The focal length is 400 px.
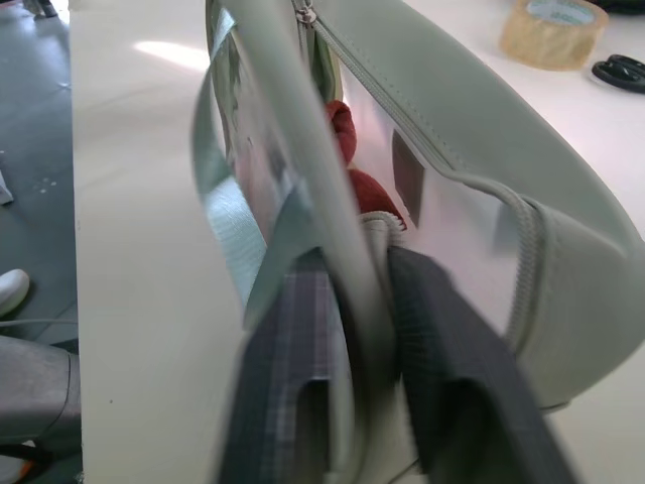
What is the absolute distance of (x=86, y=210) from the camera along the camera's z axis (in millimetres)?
326

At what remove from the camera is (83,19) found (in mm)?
538

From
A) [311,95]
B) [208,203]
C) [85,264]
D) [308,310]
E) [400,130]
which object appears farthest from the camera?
[85,264]

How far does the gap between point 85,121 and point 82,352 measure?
259 mm

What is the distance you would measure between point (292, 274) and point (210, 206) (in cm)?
13.6

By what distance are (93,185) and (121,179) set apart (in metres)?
0.024

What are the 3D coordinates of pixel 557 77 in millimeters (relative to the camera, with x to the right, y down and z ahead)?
(278, -189, 452)

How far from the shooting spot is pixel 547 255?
0.261 feet

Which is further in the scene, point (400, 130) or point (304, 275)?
point (400, 130)

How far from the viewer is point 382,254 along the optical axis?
0.267ft

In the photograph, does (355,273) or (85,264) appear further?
(85,264)

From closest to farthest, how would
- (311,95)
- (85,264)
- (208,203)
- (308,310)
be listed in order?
(308,310) → (311,95) → (208,203) → (85,264)

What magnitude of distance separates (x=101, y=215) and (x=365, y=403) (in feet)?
1.025

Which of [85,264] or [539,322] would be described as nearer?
[539,322]

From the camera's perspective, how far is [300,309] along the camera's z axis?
0.067 m

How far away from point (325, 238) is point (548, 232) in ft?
0.150

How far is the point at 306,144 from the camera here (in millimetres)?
85

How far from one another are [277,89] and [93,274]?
25.8 centimetres

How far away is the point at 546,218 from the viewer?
0.271ft

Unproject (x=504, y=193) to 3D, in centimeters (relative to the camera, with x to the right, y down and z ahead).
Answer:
(4.2, -1.1, 8.9)

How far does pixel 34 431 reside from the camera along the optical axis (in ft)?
1.306

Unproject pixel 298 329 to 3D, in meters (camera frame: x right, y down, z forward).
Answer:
(-0.003, 0.014, 0.064)

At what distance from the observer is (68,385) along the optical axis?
41.6 cm
